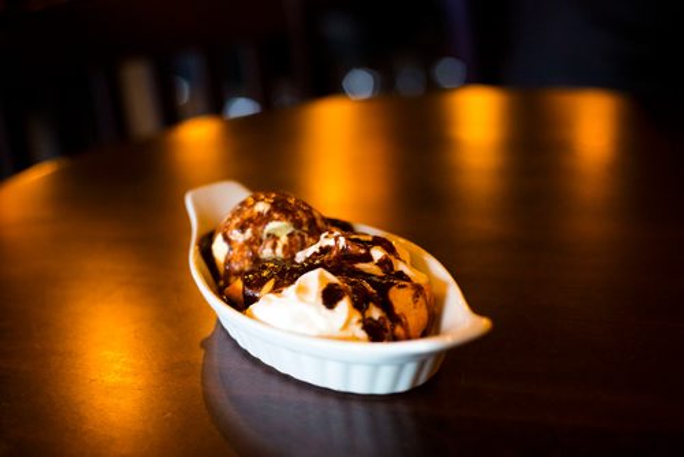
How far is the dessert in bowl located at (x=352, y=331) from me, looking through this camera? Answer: Approx. 0.556 m.
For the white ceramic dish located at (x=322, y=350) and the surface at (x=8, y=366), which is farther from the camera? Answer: The surface at (x=8, y=366).
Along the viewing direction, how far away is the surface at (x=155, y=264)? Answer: Approx. 0.767 m.
